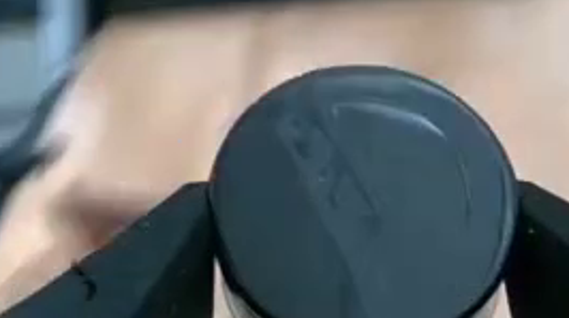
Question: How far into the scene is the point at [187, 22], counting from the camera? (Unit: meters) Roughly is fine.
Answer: About 0.71 m.

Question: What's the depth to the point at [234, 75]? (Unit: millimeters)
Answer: About 617 mm.

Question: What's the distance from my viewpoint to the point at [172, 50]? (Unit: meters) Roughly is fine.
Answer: About 0.67 m.

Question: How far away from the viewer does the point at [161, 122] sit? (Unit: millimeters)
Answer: About 575 mm.

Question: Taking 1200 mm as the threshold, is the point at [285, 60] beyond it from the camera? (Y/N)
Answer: N.

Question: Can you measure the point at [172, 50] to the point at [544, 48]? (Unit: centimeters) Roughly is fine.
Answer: About 34 cm.

